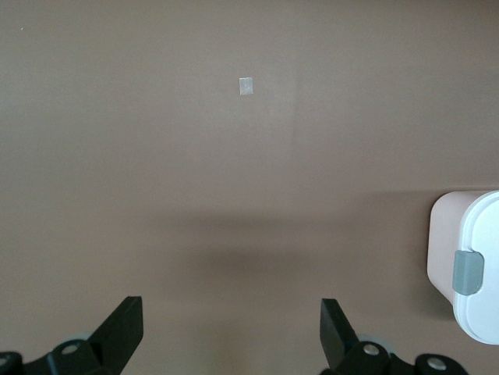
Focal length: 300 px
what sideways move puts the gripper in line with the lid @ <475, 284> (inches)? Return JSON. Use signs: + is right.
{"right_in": 13.3}
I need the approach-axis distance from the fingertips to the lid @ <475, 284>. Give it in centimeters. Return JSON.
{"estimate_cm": 26.7}
